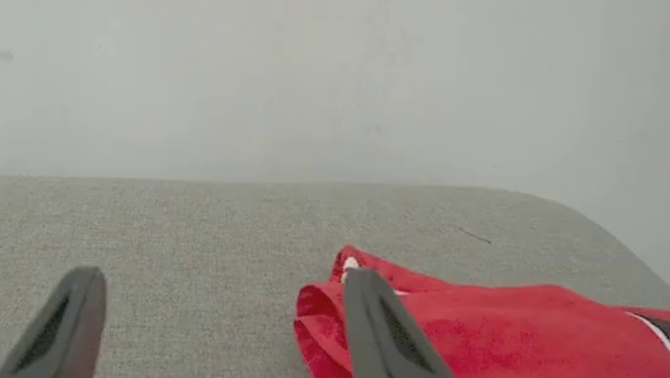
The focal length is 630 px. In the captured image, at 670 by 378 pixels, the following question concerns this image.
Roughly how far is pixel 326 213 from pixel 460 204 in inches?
3.91

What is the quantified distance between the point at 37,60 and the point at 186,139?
13.8 centimetres

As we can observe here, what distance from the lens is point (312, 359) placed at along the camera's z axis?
24.8 centimetres

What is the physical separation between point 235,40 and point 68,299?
439 mm

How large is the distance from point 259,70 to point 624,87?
0.325 meters

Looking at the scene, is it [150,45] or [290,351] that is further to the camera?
[150,45]

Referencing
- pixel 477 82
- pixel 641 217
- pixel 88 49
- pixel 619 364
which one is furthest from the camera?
pixel 641 217

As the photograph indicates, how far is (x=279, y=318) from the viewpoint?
0.942ft

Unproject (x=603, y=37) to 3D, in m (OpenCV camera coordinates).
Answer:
(0.223, -0.127, 0.574)

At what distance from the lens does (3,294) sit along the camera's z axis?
258 mm

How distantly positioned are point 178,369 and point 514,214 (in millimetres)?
270

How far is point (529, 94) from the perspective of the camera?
586mm

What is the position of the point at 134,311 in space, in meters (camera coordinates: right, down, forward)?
(-0.089, 0.055, 0.268)

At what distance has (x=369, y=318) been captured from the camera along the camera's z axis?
3.73 inches

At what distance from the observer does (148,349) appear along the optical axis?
0.250 m

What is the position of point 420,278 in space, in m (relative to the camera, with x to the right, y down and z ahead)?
(0.040, 0.043, 0.311)

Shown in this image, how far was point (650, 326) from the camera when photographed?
280mm

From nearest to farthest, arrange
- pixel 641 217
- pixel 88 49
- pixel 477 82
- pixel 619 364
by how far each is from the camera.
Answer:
pixel 619 364 → pixel 88 49 → pixel 477 82 → pixel 641 217

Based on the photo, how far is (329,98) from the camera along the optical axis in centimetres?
54.7

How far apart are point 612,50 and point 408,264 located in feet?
1.119

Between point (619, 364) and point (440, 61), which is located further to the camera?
point (440, 61)

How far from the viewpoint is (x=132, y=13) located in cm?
47.6

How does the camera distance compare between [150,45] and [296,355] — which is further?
[150,45]
